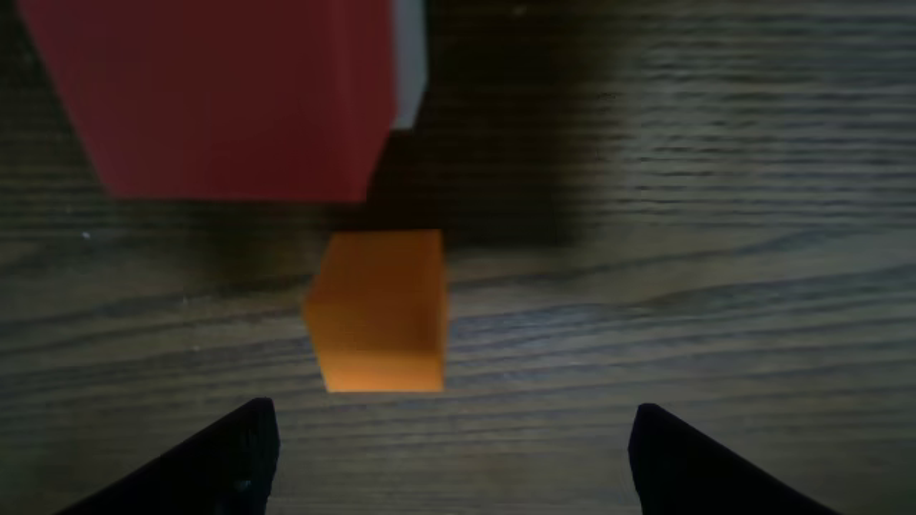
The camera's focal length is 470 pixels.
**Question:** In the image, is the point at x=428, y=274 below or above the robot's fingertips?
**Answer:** Above.

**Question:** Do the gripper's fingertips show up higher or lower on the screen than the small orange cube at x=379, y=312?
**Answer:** Lower.

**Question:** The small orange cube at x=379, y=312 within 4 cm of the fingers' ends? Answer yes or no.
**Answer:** Yes.

